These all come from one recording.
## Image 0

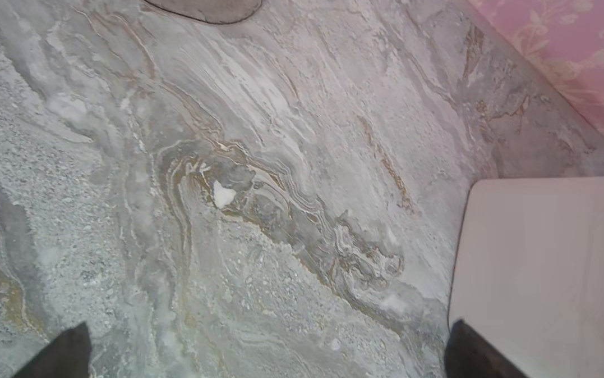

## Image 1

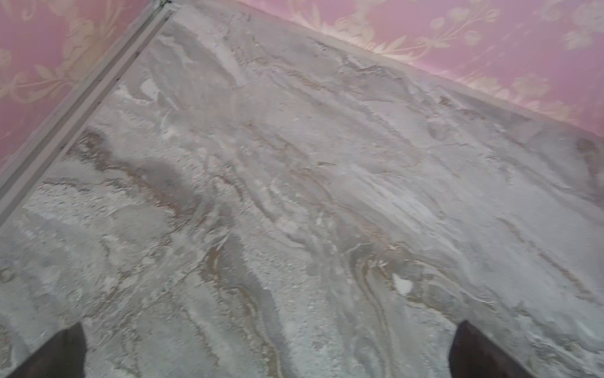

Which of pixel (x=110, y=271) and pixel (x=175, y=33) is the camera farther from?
Pixel (x=175, y=33)
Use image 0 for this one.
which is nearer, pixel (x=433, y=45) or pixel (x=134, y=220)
Pixel (x=134, y=220)
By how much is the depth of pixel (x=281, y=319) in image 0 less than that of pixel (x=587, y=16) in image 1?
15.3 cm
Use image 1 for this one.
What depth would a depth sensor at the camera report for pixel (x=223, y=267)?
Approximately 37.3 cm
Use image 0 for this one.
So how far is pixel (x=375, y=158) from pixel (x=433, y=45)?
Approximately 16.0 cm
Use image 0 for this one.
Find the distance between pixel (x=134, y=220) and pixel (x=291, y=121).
Approximately 15.4 cm
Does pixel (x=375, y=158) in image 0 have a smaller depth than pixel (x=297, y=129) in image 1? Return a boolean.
True
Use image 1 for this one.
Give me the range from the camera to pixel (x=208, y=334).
Approximately 34.4 cm
